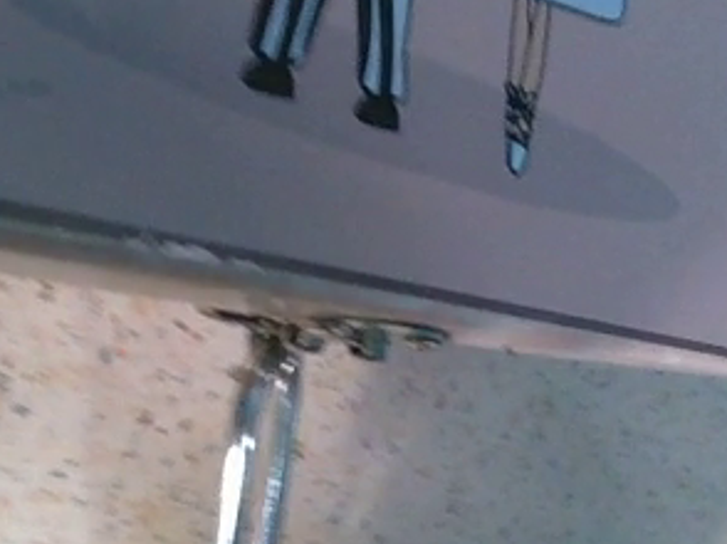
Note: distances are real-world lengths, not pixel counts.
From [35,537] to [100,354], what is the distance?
0.114ft

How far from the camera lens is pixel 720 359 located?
15.4cm

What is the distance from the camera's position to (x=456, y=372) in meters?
0.243

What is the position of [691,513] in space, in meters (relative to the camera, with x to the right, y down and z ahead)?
(0.103, 0.077, 0.323)

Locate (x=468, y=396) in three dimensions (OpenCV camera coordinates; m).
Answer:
(0.025, 0.031, 0.247)

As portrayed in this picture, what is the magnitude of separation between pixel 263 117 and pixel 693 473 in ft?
0.886

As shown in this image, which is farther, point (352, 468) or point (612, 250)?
point (352, 468)

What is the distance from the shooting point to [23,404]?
0.164 metres

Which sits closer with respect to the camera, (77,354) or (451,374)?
(77,354)

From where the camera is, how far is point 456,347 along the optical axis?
24.2 cm

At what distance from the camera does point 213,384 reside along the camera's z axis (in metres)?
0.192

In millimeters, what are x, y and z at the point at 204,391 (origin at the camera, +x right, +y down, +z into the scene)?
(-32, 24, 190)

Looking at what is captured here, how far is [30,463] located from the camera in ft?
0.541

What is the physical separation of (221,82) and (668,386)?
25.3 centimetres

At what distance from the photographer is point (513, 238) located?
0.119m

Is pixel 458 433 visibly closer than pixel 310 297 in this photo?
No

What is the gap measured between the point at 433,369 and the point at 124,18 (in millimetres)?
167

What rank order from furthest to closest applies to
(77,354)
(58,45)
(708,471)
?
(708,471) → (77,354) → (58,45)

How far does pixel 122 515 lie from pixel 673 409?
19.6 centimetres

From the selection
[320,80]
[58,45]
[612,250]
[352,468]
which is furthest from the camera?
[352,468]

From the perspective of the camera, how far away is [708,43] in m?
0.150

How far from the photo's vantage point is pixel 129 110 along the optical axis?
0.082 m

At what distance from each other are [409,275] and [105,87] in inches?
1.61
